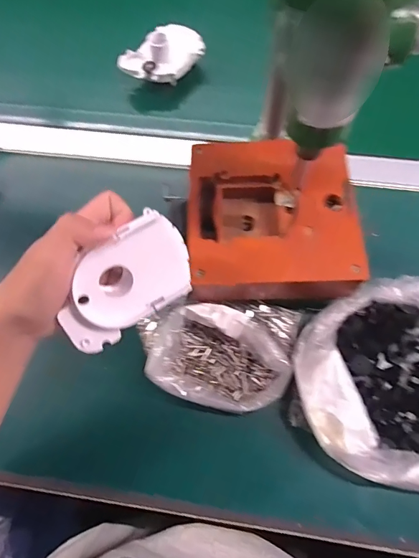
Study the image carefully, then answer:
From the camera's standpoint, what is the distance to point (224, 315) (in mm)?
368

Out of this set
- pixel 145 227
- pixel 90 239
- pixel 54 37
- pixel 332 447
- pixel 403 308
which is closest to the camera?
pixel 90 239

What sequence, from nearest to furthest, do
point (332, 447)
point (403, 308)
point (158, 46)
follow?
point (332, 447) → point (403, 308) → point (158, 46)

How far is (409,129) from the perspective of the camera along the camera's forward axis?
1.092m

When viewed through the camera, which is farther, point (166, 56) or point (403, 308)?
point (166, 56)

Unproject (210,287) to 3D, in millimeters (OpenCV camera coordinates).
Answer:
(1, 8, 362)

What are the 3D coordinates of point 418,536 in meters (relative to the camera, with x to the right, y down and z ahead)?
(0.169, 0.208, 0.323)

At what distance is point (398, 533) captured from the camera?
0.326 meters

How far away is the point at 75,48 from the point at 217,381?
1405mm

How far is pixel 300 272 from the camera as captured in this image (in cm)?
34.0

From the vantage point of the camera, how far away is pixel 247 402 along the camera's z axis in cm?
35.7

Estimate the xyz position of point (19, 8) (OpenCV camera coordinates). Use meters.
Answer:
(-0.565, -0.803, 1.188)

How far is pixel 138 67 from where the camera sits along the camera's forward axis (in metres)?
0.491

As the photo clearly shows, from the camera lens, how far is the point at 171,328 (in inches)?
14.29

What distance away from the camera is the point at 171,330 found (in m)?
0.363

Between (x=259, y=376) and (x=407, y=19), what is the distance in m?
0.280

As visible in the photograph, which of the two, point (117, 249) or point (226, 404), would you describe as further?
point (226, 404)

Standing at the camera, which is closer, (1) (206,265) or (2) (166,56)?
(1) (206,265)

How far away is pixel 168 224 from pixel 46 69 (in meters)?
1.363

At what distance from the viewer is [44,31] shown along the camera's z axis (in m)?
1.278

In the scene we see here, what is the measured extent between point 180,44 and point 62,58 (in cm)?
108.6

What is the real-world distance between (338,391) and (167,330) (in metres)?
0.155

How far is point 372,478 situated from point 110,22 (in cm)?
154.6
